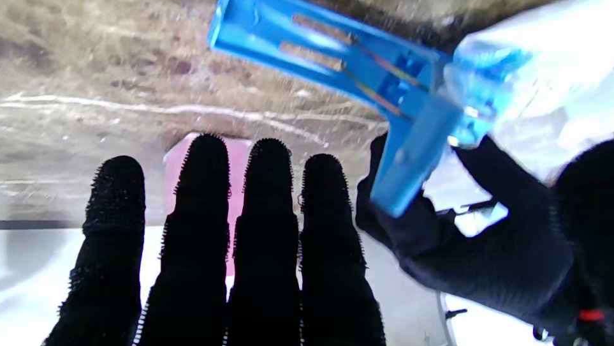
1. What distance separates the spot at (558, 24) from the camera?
18.4 centimetres
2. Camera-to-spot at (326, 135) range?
29.7 centimetres
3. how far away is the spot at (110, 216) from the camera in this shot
9.7 centimetres
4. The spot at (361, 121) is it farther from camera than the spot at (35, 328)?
No
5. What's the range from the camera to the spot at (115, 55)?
15.3 centimetres
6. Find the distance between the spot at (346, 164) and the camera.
39.1 centimetres
